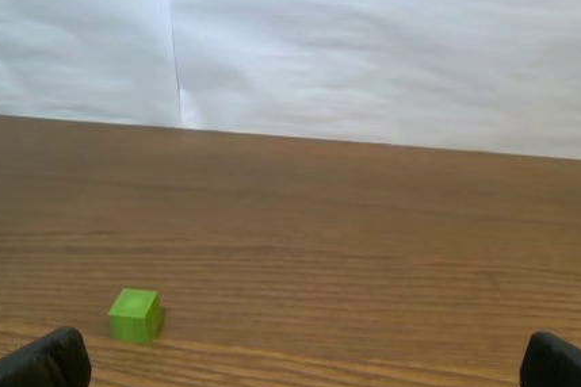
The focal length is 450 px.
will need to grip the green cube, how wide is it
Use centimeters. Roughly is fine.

Around 4 cm.

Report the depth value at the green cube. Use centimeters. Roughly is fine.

Around 30 cm.

